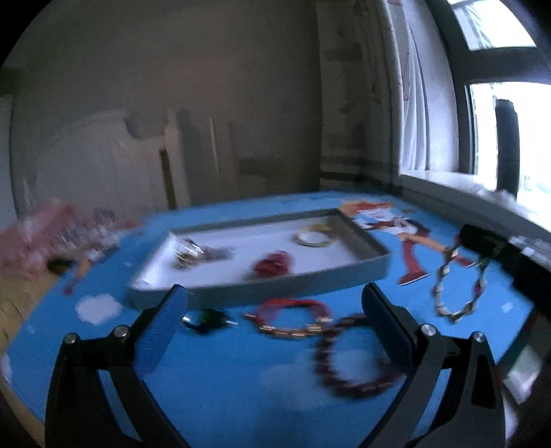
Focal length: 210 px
The point at column 121, row 259 lies at roughly 0.32 meters from the camera.
Measured from the camera, the point at column 447, row 160 is 0.60 meters away.
The range offset of the point at column 334, row 182 beyond the point at column 286, row 244 is 0.46 meters.
The point at column 420, row 102 lies at roughly 0.50 meters from the camera.
The depth of the point at column 106, row 211 is 0.76 meters.
The range from the camera to the point at column 218, row 346 is 0.16 meters.
The direct distance between the point at column 420, row 102 and the point at column 447, row 160 works out to 0.26 meters.
